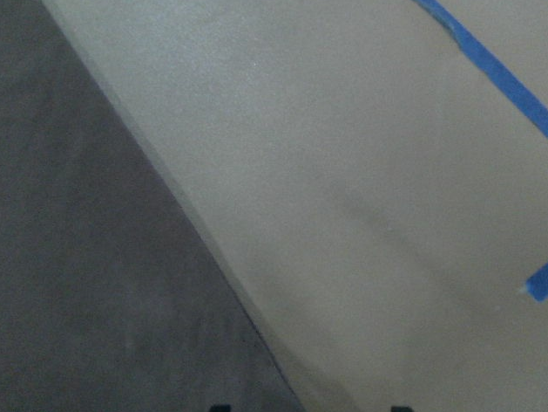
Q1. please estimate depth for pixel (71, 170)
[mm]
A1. Depth: 194 millimetres.

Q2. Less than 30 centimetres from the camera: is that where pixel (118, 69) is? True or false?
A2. true

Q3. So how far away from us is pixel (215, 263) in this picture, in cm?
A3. It's 17.9 centimetres away.

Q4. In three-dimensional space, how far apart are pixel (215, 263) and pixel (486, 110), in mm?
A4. roughly 144 millimetres

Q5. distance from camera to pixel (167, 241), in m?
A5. I'd estimate 0.183 metres.

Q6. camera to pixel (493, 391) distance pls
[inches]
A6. Approximately 6.3 inches.

